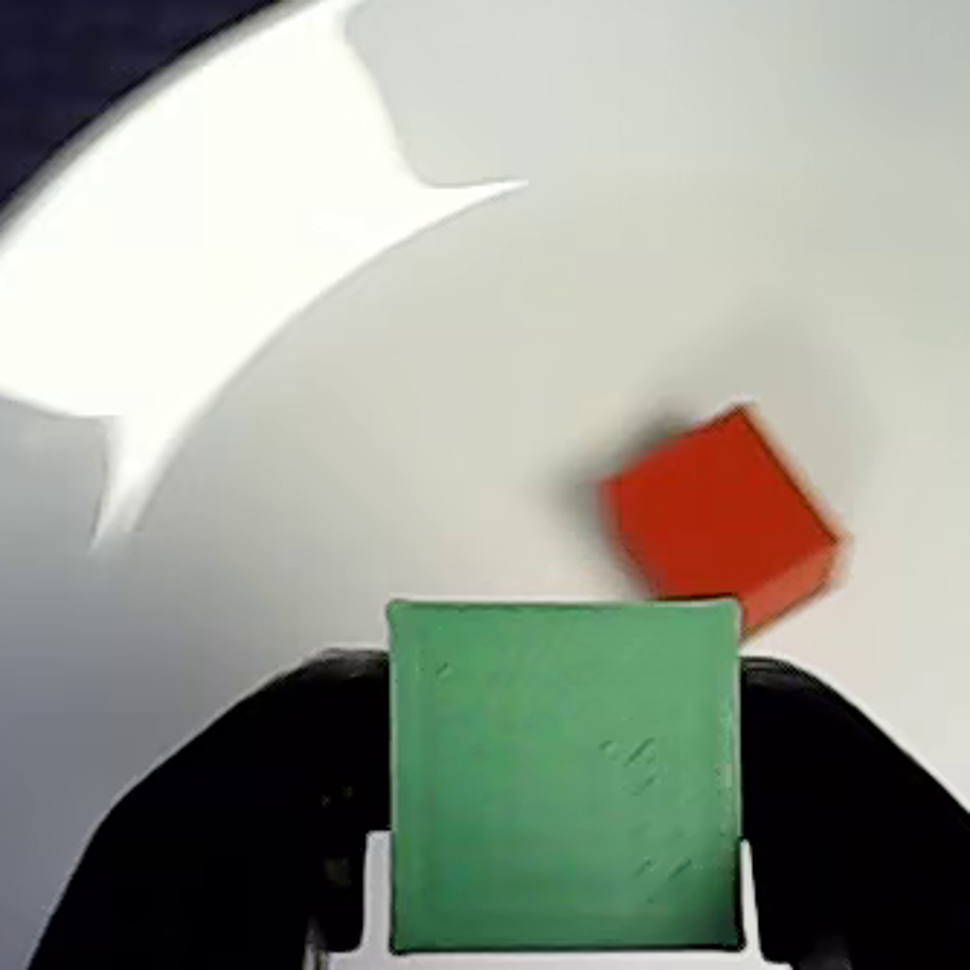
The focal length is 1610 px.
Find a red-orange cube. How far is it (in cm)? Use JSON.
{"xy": [715, 521], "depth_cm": 20.2}
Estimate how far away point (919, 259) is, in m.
0.23
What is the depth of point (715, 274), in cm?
23.4
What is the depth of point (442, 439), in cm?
22.8
